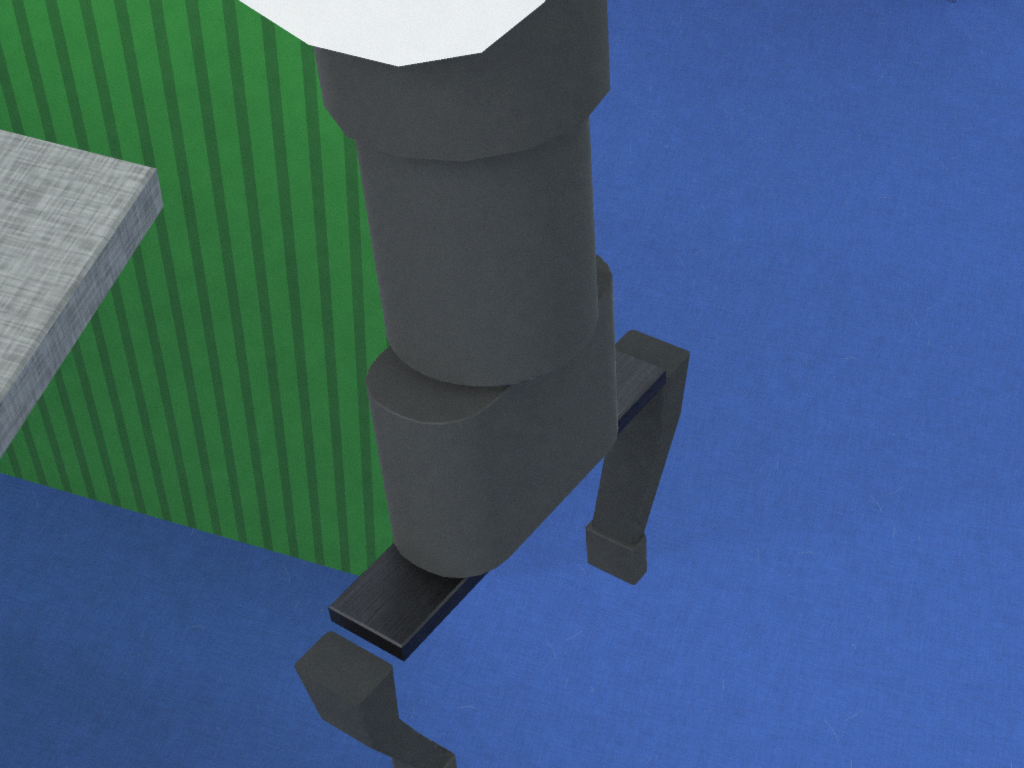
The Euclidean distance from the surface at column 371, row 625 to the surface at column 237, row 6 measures 32.7 inches.
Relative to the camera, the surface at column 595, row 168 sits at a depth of 81.9 inches.
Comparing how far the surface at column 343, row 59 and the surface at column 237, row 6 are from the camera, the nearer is the surface at column 343, row 59.
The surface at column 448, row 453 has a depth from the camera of 14.1 inches.
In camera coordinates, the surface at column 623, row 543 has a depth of 18.7 inches.
